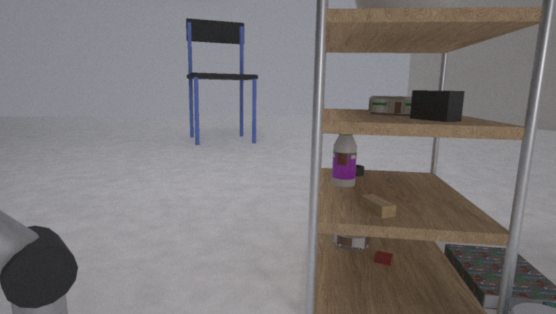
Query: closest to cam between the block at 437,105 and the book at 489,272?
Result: block
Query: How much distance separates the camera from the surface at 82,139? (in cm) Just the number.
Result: 247.9
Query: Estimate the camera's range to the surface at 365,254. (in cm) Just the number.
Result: 76.5
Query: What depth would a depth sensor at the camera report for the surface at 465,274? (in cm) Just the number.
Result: 68.4
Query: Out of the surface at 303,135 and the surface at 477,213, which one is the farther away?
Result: surface at 303,135
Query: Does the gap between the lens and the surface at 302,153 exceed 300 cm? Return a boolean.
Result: False
